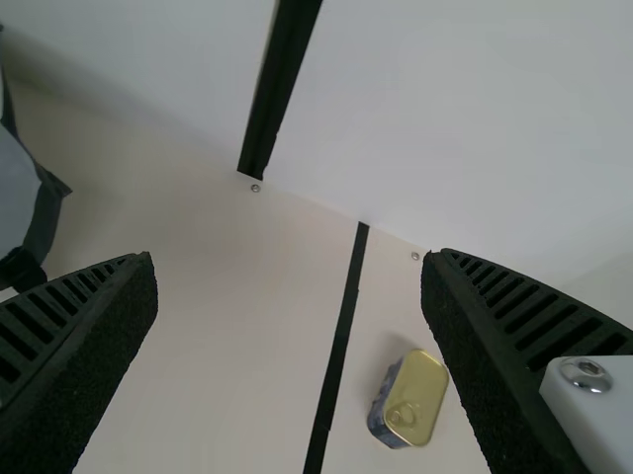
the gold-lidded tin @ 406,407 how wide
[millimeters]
I'd put it at 64 mm.
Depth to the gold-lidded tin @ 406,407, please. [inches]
Looks like 15.7 in.
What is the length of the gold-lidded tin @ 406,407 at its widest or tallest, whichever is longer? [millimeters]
Somewhere around 107 mm.
